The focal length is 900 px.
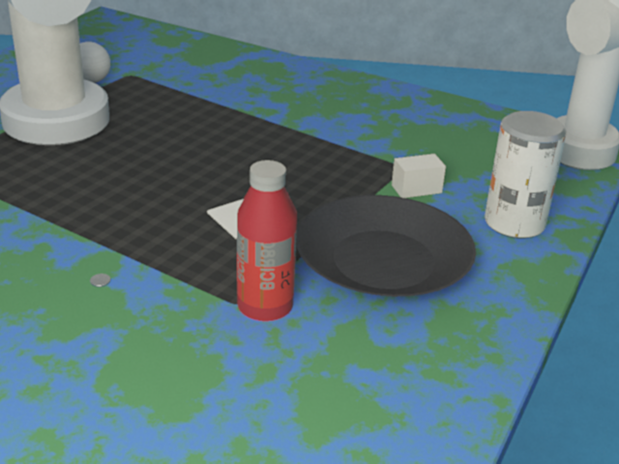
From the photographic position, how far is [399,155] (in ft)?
3.610

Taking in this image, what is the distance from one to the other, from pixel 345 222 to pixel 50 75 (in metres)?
0.396

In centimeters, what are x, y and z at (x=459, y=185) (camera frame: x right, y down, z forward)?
(17.5, -5.5, 104.6)

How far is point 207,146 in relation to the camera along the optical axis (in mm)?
1097

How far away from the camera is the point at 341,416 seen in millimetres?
727

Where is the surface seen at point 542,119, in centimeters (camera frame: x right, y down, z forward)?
(23.9, -11.6, 92.2)

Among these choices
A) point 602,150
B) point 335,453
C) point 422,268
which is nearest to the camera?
point 335,453

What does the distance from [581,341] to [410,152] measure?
1.242m

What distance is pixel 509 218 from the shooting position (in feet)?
3.090

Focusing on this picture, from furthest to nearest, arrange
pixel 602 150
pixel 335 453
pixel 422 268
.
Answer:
1. pixel 602 150
2. pixel 422 268
3. pixel 335 453

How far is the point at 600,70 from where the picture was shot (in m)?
1.034

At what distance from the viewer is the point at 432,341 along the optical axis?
809 mm

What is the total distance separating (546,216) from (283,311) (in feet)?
1.039

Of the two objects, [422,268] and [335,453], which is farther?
[422,268]

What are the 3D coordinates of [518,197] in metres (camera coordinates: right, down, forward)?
(0.216, -0.035, 0.925)

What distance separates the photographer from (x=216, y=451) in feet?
2.266

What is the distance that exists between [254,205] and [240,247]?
0.047 metres

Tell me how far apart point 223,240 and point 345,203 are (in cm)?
13.5

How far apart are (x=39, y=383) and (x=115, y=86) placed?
58.0cm

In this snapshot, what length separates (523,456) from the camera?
1.851 metres

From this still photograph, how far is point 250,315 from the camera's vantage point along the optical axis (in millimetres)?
824

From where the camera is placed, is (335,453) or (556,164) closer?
(335,453)
